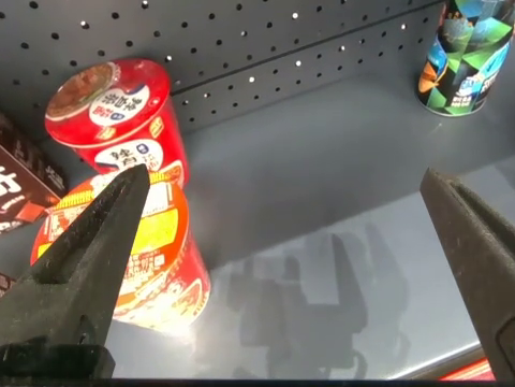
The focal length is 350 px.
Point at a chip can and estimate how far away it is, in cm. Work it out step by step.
Pixel: (111, 117)
Endpoints: (48, 103), (177, 125)
Size in the image = √((177 - 48)² + (125 - 103)²) = 131 px
Actual size ≈ 10.2 cm
Depth = focal length × actual size / size in the image = 350 × 10.2 / 131 = 27.3 cm
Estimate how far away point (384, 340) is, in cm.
25.0
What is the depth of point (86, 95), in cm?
28.3
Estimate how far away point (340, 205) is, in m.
0.312
